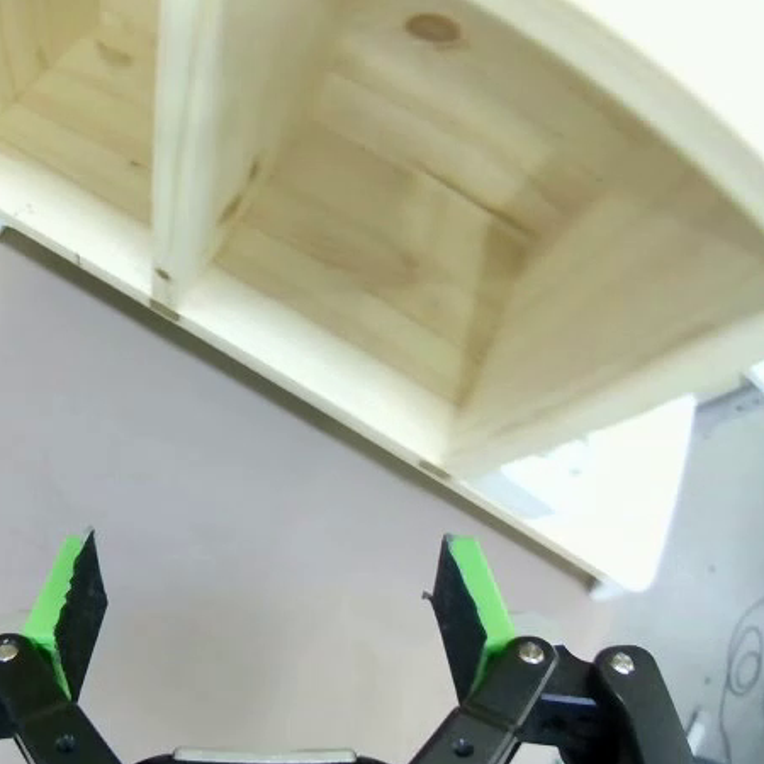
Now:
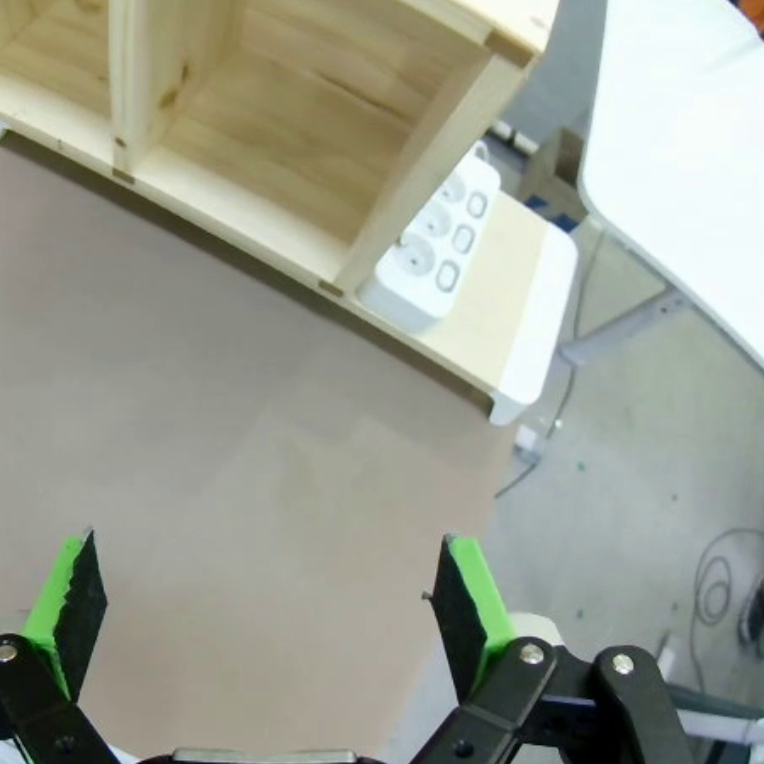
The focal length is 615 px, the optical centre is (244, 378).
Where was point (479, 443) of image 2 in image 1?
[578, 626]
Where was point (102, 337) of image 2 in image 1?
[135, 517]
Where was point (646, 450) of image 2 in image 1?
[687, 522]
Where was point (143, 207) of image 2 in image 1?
[187, 337]
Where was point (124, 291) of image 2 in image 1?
[163, 454]
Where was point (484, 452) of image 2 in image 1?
[582, 634]
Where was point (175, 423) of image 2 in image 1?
[229, 630]
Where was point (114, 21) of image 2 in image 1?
[163, 117]
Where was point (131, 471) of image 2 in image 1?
[173, 687]
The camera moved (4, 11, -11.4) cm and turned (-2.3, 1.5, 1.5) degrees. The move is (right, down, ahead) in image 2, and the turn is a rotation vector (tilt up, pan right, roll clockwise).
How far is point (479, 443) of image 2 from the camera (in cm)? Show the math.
Match in image 1: (578, 626)
Lens distortion: too large to triangulate
Estimated depth ≈ 53.0 cm
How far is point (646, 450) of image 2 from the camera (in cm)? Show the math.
Match in image 1: (687, 522)
Lens distortion: too large to triangulate
Estimated depth ≈ 160.8 cm
